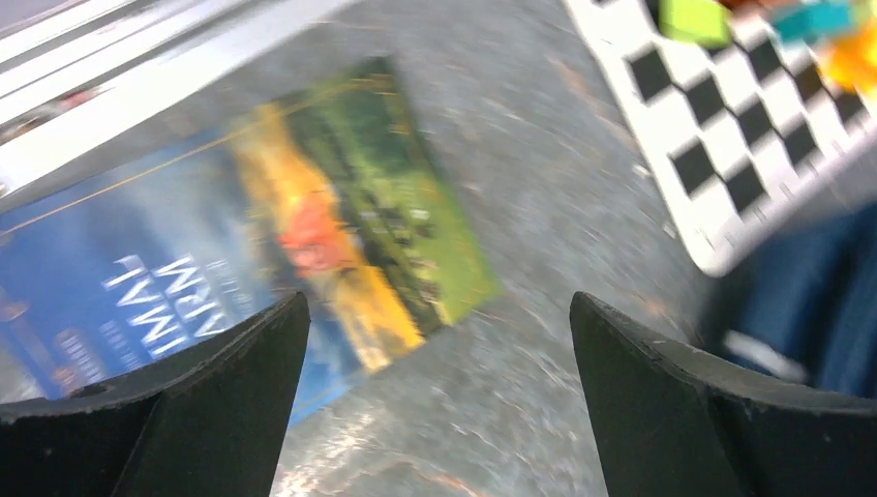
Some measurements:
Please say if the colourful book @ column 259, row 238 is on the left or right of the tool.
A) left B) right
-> A) left
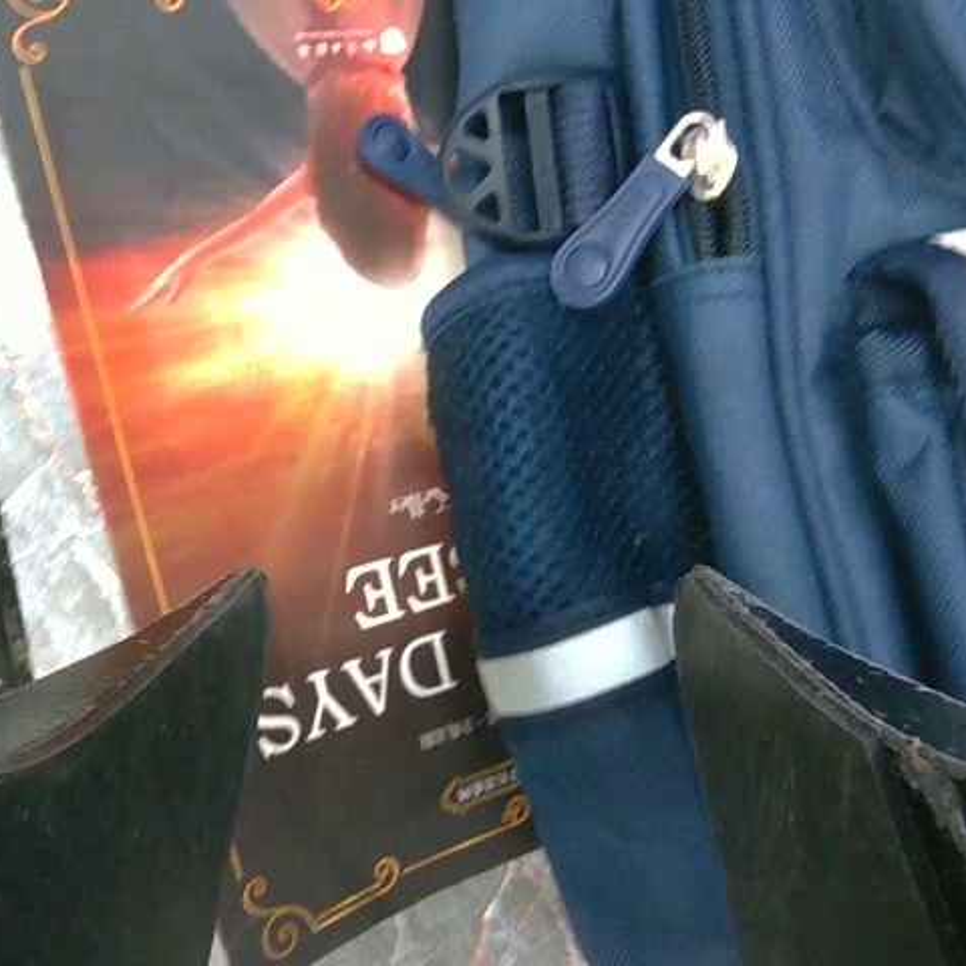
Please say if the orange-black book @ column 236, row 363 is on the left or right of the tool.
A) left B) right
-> A) left
